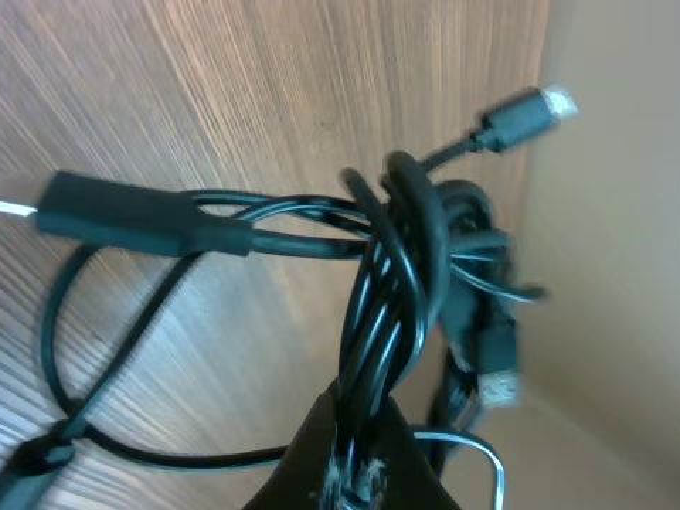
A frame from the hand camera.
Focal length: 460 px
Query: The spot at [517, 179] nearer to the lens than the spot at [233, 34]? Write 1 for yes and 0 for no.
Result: 0
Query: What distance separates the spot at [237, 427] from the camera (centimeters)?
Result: 47.4
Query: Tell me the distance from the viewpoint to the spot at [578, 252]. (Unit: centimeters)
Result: 64.4
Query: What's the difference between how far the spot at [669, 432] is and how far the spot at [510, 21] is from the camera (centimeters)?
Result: 28.3
